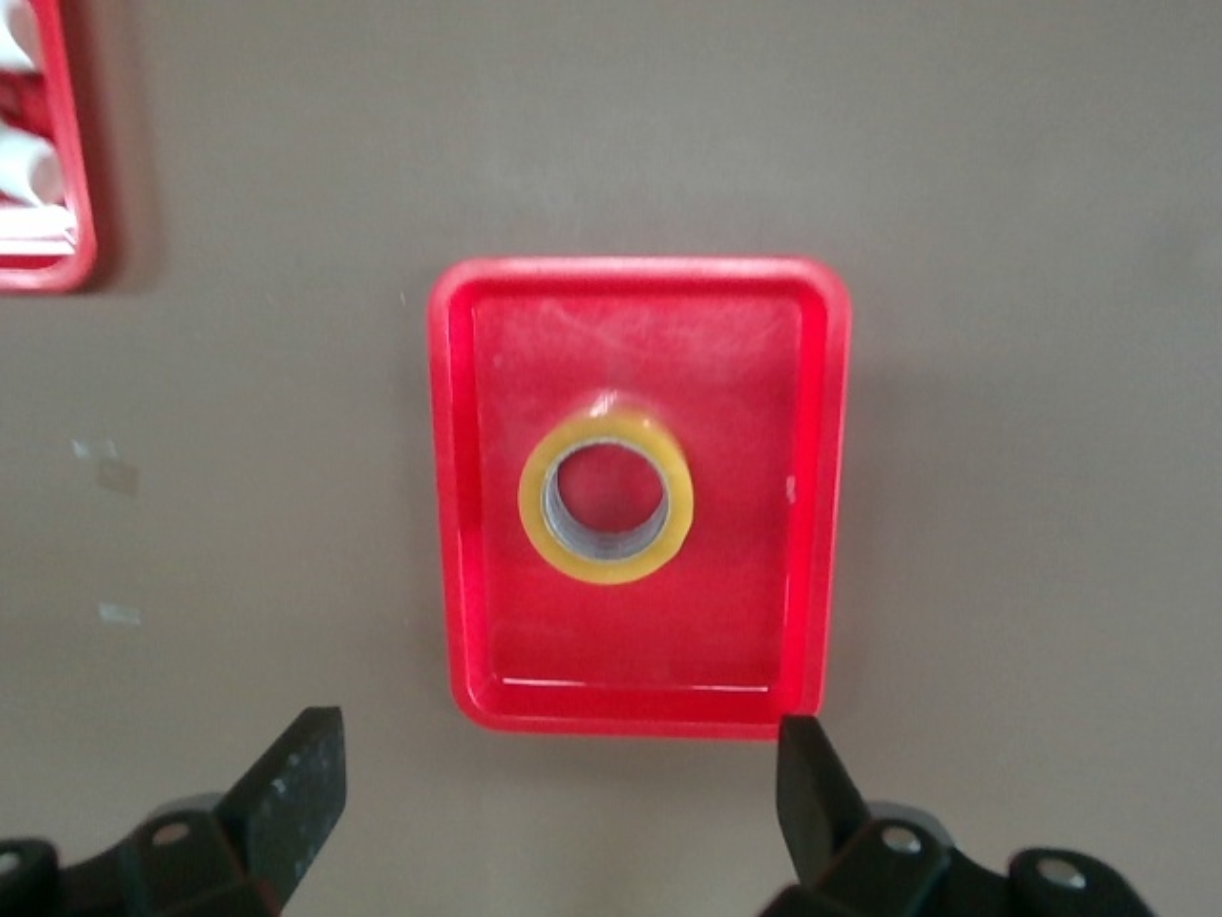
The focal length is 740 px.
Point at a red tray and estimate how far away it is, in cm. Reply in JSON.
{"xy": [722, 352], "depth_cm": 49.1}
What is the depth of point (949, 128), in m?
0.449
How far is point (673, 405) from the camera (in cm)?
50.3
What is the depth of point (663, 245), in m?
0.477
